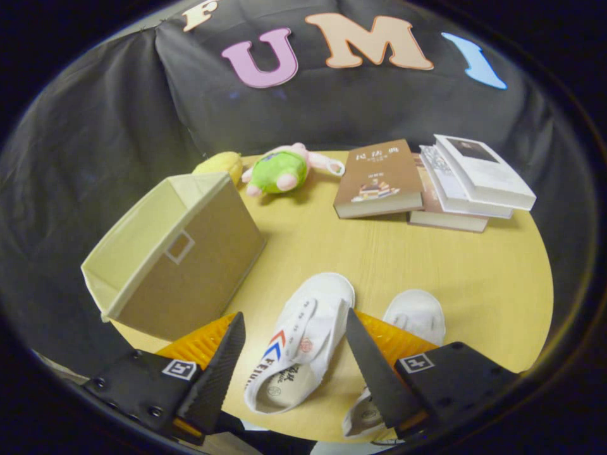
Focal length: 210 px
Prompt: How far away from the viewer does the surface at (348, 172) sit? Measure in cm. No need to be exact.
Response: 46 cm

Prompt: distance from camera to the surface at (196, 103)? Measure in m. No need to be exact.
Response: 0.68 m

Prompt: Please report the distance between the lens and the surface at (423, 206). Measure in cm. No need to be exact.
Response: 32 cm

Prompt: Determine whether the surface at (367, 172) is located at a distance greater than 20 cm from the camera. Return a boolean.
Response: True

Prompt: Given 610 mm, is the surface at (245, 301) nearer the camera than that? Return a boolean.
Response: True

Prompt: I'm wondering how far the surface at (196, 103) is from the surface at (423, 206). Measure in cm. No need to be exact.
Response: 99 cm

